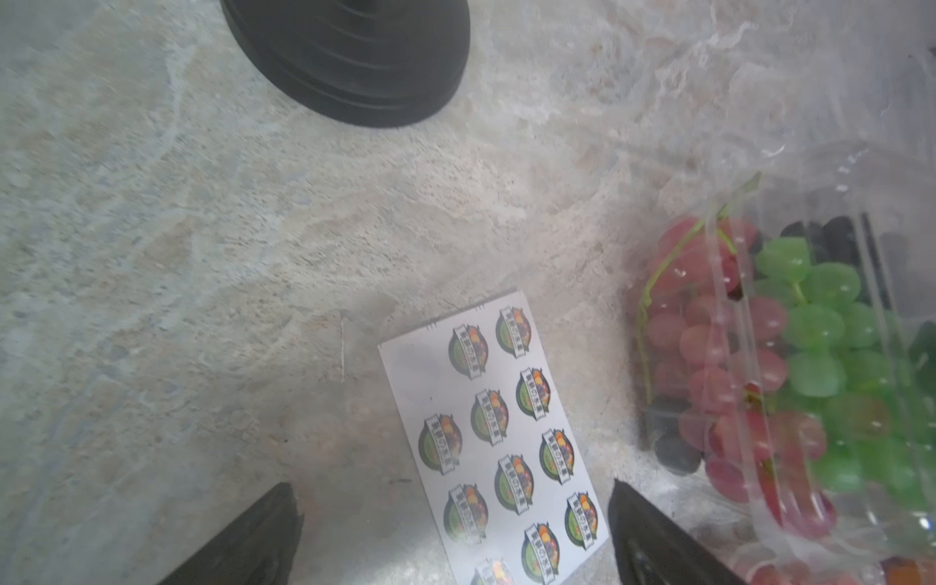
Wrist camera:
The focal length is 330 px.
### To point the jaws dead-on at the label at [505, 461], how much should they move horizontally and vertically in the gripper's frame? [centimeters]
right by 2.2 centimetres; down by 3.3 centimetres

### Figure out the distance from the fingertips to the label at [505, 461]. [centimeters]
roughly 5.4 centimetres

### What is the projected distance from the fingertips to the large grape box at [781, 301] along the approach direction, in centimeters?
roughly 7.1 centimetres

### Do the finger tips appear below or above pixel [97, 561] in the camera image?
above

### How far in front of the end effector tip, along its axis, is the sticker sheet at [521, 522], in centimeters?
roughly 2.3 centimetres

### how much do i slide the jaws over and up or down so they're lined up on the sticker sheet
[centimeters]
right by 2.9 centimetres; down by 5.2 centimetres

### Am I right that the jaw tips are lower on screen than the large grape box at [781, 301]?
yes

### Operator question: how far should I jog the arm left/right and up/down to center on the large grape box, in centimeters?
right by 14.9 centimetres; up by 2.3 centimetres

